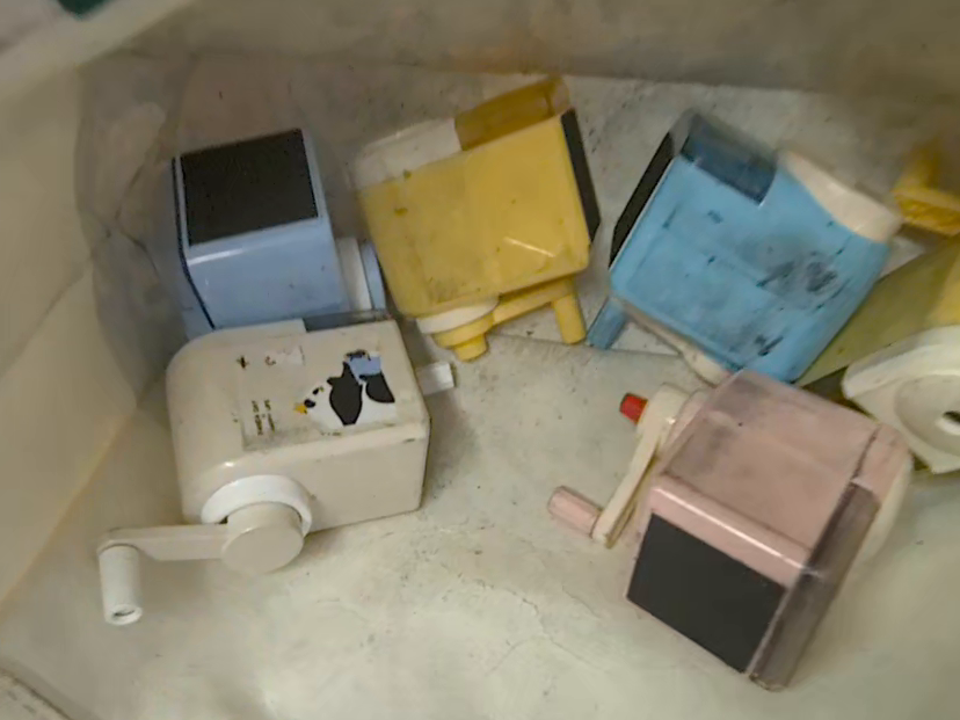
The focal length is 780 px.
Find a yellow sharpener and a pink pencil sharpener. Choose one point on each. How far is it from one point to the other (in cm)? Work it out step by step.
Yellow sharpener: at (478, 202), depth ≈ 26.9 cm
Pink pencil sharpener: at (764, 482), depth ≈ 22.5 cm
Offset in the image plane ≈ 11.9 cm
Depth offset = 26.9 − 22.5 = 4.4 cm
Straight-line distance = √(offset in the image plane² + depth offset²) = √(11.9² + 4.4²) = 12.7 cm
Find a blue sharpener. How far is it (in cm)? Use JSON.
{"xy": [748, 260], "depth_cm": 25.7}
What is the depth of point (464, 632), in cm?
25.3
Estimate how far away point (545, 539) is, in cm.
27.5
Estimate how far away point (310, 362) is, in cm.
25.8
